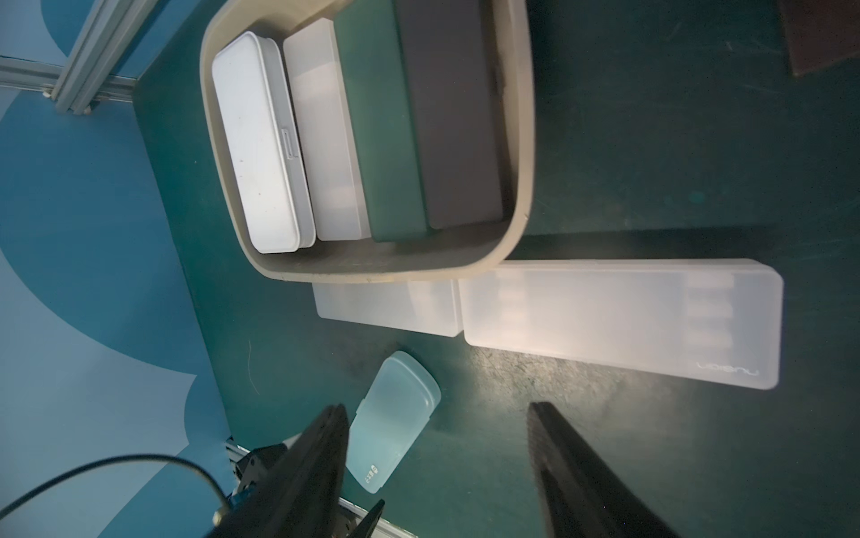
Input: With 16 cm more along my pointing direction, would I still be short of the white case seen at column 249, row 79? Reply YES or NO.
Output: YES
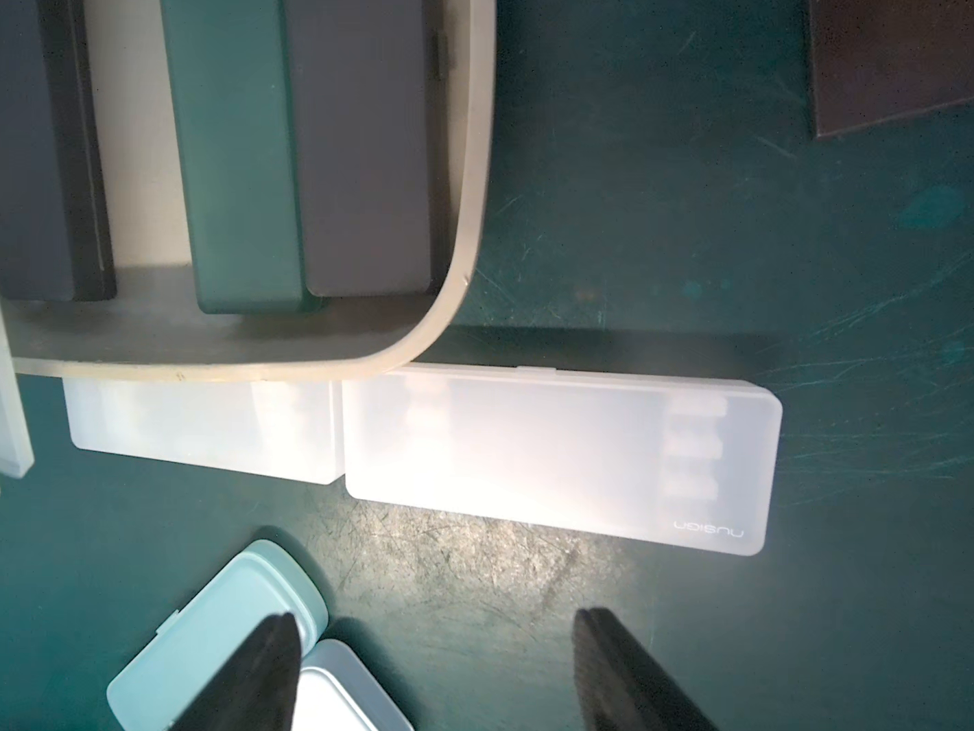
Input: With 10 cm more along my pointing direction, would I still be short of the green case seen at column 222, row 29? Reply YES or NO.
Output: YES
